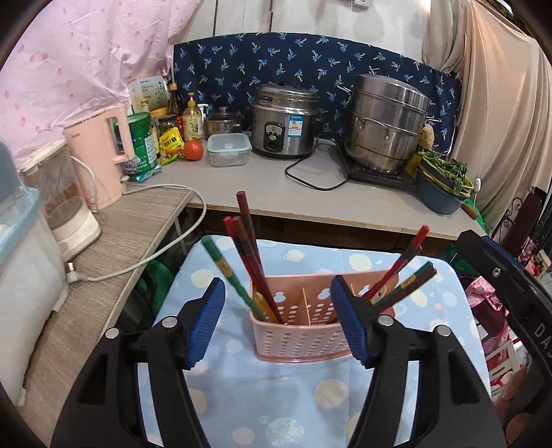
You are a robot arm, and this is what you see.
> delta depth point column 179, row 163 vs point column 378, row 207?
Roughly 4.5 inches
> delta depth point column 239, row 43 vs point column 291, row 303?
Roughly 16.5 inches
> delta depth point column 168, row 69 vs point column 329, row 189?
Roughly 5.4 inches
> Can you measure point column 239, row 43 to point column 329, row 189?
Roughly 30.5 inches
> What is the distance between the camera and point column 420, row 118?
Roughly 19.8 inches
